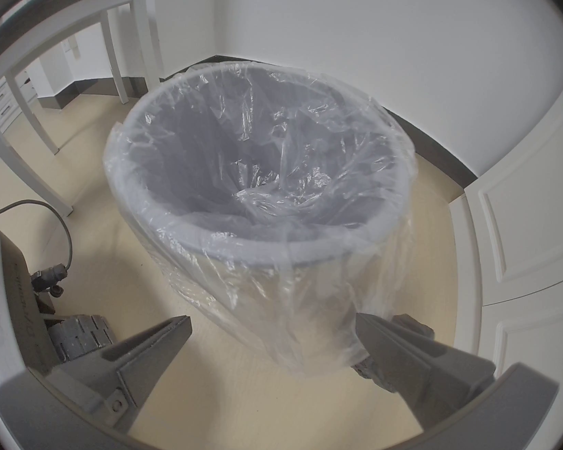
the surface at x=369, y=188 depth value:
0.14m
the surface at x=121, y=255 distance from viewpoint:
0.26m
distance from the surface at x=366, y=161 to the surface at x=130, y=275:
0.39m
